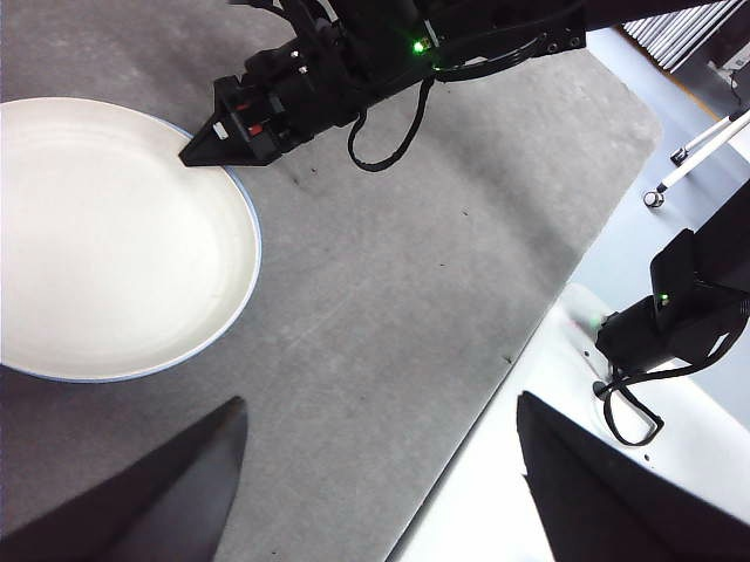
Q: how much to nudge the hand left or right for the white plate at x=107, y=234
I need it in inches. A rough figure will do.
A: The side offset from the fingertips to the white plate at x=107, y=234 works out to 7 in to the left.
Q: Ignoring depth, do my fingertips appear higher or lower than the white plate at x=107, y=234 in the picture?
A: In the picture, the fingertips appear lower than the white plate at x=107, y=234.
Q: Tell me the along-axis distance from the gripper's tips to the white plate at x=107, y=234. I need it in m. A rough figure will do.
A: The fingertips would draw even with the white plate at x=107, y=234 after a forward move of 0.23 m.
